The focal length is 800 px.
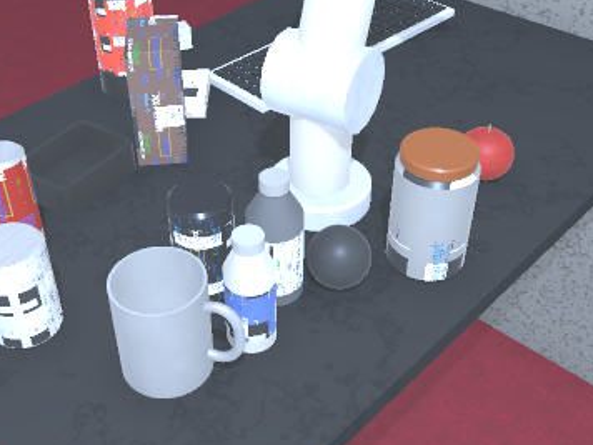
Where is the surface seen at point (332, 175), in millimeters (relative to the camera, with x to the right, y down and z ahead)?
(40, -53, 914)

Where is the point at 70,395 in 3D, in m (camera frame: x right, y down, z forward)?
(-0.213, 0.164, 0.749)

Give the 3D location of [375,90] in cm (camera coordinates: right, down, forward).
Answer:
(8.5, -14.3, 87.9)

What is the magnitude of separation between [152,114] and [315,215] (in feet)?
0.81

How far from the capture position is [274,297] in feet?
2.51

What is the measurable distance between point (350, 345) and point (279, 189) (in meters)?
0.17

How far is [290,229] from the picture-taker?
30.76 inches

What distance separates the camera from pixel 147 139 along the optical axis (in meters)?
1.01

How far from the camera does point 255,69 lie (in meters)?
1.19

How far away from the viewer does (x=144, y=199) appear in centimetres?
97.9

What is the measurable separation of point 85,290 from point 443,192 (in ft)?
1.28

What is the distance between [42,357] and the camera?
2.570ft

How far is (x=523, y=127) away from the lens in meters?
1.10

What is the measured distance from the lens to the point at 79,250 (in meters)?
0.91

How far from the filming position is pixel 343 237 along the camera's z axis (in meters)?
0.83

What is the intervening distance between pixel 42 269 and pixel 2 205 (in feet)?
0.41

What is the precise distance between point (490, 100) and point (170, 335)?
65.7cm
